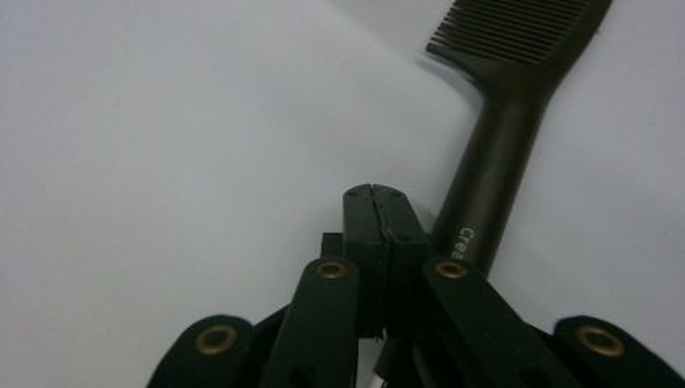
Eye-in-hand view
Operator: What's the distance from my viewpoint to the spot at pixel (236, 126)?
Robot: 5.0 inches
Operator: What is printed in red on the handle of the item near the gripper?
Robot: The lettering on the handle is pale or white, not red.
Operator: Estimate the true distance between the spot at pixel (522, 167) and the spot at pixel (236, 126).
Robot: 3.8 inches
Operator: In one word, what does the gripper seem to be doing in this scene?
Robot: Grasping
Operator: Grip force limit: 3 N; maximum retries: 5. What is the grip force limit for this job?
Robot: 3 N
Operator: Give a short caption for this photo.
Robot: Robot gripper beside a dark comb on a white surface
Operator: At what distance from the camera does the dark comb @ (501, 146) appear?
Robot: 4.2 inches
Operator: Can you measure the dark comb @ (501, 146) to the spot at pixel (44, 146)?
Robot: 6.3 inches
